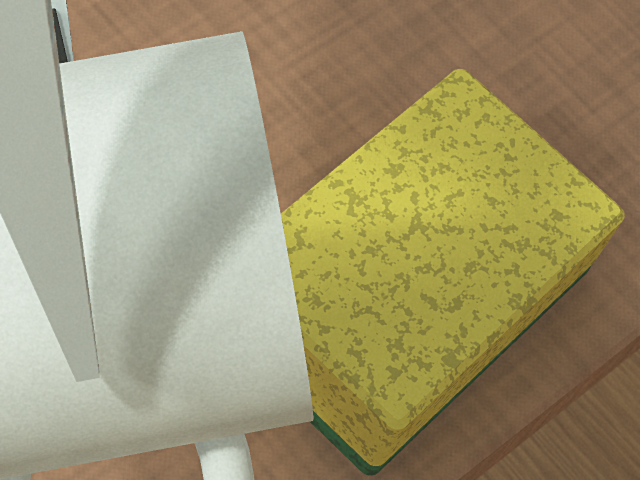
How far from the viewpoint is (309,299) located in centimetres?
50.3

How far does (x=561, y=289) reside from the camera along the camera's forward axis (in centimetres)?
54.4

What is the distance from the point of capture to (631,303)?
1.852ft

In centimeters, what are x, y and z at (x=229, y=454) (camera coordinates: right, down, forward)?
(-1.8, 4.2, 36.9)

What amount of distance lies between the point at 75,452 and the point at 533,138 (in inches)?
8.97

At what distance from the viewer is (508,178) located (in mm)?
534

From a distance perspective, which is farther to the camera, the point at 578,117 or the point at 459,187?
the point at 578,117

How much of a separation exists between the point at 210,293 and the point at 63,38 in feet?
0.266

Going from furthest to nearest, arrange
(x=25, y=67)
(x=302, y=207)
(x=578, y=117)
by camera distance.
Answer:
1. (x=578, y=117)
2. (x=302, y=207)
3. (x=25, y=67)

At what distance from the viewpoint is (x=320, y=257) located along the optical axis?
1.673ft

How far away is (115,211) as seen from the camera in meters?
0.333

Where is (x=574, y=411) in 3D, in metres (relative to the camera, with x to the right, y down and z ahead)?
(0.180, 0.122, 1.335)

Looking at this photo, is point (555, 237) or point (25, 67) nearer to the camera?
point (25, 67)

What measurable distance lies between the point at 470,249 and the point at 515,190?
2.5 centimetres

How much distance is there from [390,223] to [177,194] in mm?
191

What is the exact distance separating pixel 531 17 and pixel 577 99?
0.108 ft

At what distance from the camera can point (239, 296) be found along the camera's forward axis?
0.335 meters

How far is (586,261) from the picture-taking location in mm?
541

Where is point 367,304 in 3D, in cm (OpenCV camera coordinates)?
(1.3, 1.7, 50.6)

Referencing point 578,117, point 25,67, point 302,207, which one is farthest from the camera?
point 578,117

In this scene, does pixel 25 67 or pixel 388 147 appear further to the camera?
pixel 388 147

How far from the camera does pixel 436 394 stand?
49.8 cm

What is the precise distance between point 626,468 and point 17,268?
3.401 feet
